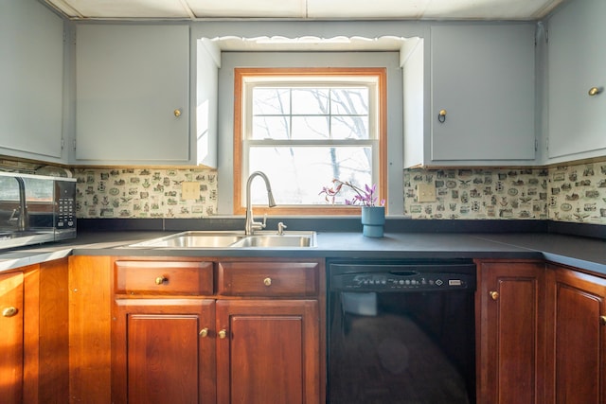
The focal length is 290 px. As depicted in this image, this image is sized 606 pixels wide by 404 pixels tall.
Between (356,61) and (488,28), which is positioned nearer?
(488,28)

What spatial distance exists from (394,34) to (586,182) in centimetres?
132

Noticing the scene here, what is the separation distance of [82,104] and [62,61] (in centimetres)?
24

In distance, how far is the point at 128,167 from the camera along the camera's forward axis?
1808 mm

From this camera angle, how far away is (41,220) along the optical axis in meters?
1.29

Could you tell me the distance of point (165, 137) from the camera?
1.56 m

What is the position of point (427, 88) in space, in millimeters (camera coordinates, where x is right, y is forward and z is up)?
(672, 1564, 613)

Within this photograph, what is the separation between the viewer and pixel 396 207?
1.88m

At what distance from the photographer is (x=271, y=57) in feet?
6.20

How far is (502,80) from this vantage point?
5.09ft

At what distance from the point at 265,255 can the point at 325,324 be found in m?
0.38

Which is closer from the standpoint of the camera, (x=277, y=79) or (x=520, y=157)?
(x=520, y=157)

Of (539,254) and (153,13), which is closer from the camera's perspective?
(539,254)

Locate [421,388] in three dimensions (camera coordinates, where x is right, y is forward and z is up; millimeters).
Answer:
(483, 1178, -758)

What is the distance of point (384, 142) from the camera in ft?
6.23

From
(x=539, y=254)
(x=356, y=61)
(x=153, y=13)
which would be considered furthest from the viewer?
(x=356, y=61)

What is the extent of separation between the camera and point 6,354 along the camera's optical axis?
1.03 meters

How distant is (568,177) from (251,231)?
188 centimetres

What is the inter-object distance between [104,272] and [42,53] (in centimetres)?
116

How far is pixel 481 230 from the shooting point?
180 centimetres

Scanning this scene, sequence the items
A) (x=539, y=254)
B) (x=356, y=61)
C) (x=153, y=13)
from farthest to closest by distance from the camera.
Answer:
(x=356, y=61), (x=153, y=13), (x=539, y=254)

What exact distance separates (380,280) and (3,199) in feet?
5.11

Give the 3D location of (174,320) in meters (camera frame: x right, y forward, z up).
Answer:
(-0.53, 1.21, -0.49)
